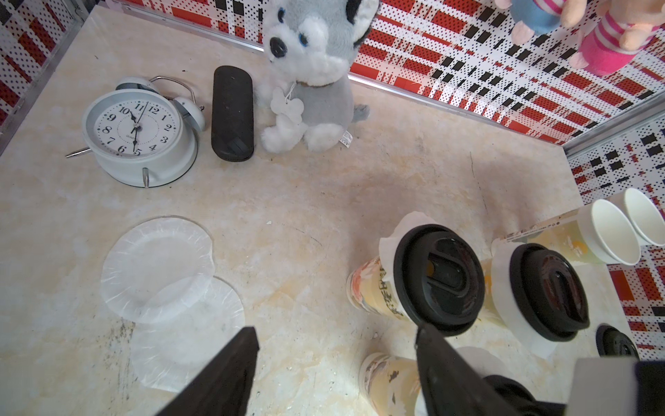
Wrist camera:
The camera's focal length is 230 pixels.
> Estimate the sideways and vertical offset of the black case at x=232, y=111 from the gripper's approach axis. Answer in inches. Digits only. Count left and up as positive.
[+6.2, +1.8]
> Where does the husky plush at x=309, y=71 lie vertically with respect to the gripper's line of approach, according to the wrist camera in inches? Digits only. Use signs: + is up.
+3.7
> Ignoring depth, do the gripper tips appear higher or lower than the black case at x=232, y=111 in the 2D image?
lower
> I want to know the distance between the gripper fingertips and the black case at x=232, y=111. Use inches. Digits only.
14.0
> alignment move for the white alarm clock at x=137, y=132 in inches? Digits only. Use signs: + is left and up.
[+9.9, +1.2]
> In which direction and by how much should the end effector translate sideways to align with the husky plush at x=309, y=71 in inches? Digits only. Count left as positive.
+1.2
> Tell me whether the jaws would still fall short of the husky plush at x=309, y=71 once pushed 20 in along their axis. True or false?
false
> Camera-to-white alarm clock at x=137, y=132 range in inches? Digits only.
11.7
